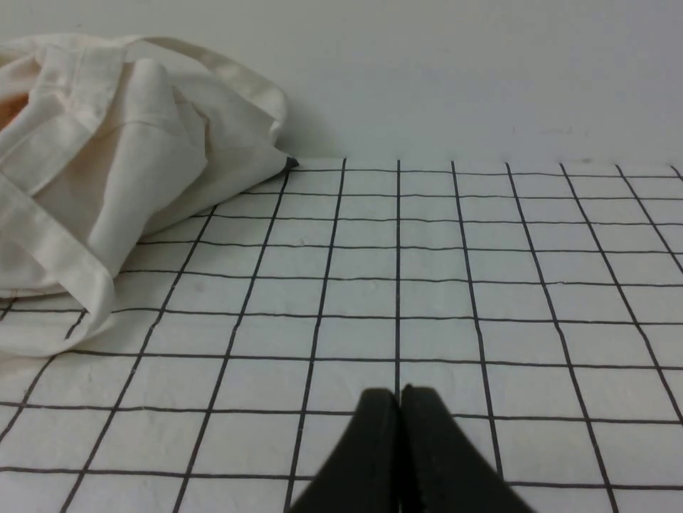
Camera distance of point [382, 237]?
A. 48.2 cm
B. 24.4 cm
A.
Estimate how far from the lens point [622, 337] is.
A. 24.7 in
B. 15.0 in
B.
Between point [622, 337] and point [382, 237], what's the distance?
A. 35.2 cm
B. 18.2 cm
B.
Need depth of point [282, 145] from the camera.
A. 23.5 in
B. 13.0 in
A.
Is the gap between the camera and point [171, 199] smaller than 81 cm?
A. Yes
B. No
A.
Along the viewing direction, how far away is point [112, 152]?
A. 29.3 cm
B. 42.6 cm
B.
